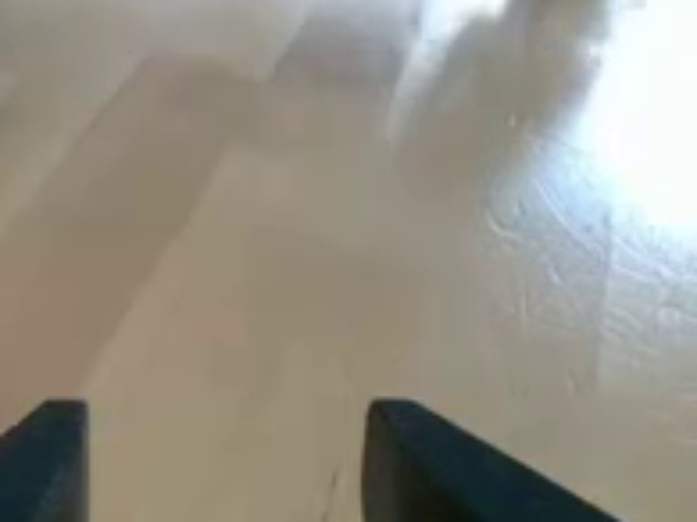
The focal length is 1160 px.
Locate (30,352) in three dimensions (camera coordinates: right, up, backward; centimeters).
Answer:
(-9.1, -2.6, -32.2)

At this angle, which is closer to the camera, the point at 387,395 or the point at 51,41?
the point at 387,395

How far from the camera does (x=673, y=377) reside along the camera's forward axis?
0.42 m

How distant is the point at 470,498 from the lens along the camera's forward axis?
0.09 metres

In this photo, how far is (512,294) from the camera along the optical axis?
42.1 centimetres

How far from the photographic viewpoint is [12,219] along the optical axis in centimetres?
36.2

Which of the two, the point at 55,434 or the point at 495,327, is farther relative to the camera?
the point at 495,327

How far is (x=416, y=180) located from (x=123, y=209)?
122 mm

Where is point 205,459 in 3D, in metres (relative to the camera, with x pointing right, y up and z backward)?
(-0.039, -0.054, -0.316)

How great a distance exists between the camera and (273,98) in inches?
18.40

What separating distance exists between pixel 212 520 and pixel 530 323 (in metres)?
0.15

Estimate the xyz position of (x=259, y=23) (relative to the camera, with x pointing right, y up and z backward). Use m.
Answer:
(-0.040, 0.104, -0.509)

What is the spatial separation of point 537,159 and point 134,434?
0.24 m

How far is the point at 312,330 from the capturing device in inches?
14.59

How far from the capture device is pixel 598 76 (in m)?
0.57

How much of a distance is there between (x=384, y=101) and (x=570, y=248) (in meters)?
0.10

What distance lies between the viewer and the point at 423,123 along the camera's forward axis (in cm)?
48.9

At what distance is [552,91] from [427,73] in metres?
0.06

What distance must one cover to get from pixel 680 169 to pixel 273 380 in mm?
248

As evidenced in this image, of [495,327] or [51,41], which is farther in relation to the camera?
[51,41]

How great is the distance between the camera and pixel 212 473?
31.4cm

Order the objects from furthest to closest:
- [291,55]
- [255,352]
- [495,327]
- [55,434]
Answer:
[291,55] > [495,327] > [255,352] > [55,434]

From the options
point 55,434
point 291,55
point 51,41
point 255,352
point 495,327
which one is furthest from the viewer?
point 291,55
